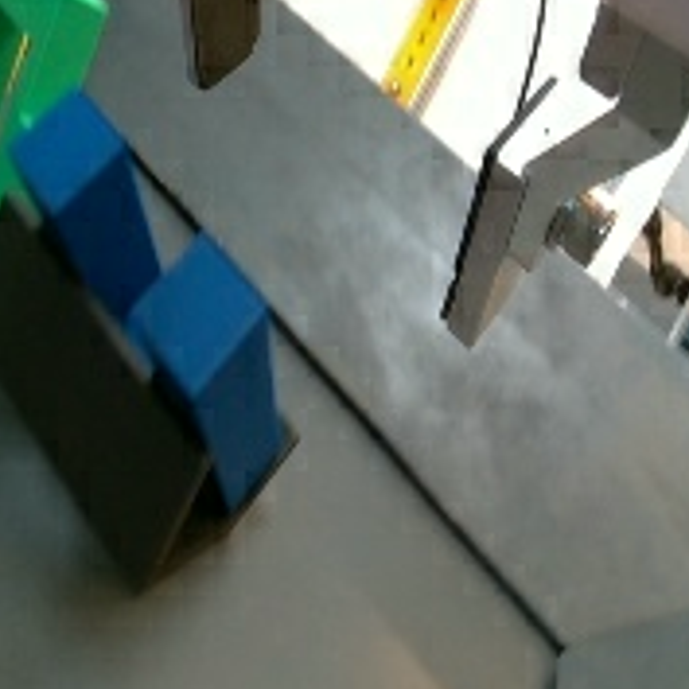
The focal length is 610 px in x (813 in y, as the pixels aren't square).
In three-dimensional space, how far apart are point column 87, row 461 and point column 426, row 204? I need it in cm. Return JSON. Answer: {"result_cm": 34.3}
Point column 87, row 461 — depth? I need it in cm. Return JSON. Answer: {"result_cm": 21.6}
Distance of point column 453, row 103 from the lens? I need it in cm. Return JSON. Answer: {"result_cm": 66.9}
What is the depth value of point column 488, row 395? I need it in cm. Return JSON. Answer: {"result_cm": 43.9}
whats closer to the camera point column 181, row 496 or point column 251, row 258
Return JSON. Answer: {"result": "point column 181, row 496"}
